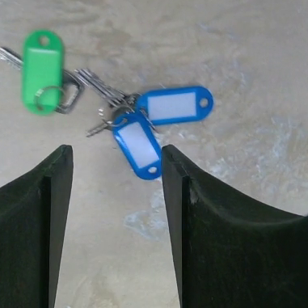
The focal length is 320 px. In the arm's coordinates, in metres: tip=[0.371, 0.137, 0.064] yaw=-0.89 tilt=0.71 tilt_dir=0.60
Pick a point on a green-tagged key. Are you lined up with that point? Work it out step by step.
Green-tagged key: at (42, 72)
Where the gripper would land if lowered vertically: (112, 130)
Offset right in the image ~ -0.039 m
Offset up in the image ~ 0.036 m
Image right, in the arm's axes = (cos(yaw), sin(yaw)) = (cos(-0.89), sin(-0.89)) = (0.629, -0.777)
Image up, in the arm's axes = (-sin(yaw), cos(yaw)) = (0.777, 0.629)
Move = offset right * image right + offset up * image up = -0.039 * (0.629, -0.777) + 0.036 * (0.777, 0.629) = (0.003, 0.053) m
Target = tip + move = (0.371, 0.137) + (0.003, 0.053) = (0.374, 0.190) m
Distance to move = sqrt(0.003**2 + 0.053**2) = 0.053 m
Lined up (within 0.02 m)? 0.053 >= 0.02, so no
